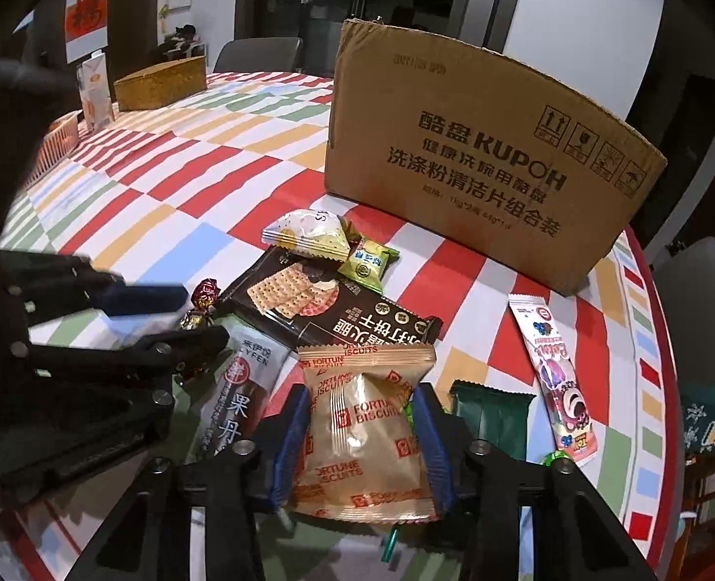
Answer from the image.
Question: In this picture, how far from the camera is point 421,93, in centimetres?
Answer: around 15.5 centimetres

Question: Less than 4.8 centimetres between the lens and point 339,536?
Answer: no

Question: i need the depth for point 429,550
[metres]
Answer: around 0.097 metres

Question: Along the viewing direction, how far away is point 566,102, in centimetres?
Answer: around 11.4 centimetres

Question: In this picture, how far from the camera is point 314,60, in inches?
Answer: around 53.8 inches

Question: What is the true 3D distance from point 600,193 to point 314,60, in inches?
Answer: around 72.4 inches

